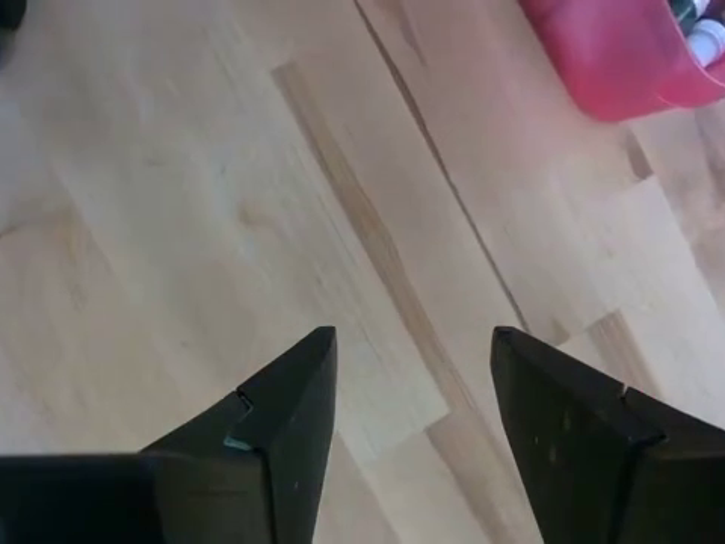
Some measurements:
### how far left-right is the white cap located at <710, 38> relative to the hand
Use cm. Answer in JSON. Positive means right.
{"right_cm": 12.9}

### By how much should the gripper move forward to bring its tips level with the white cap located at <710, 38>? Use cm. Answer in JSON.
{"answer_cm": 13.1}

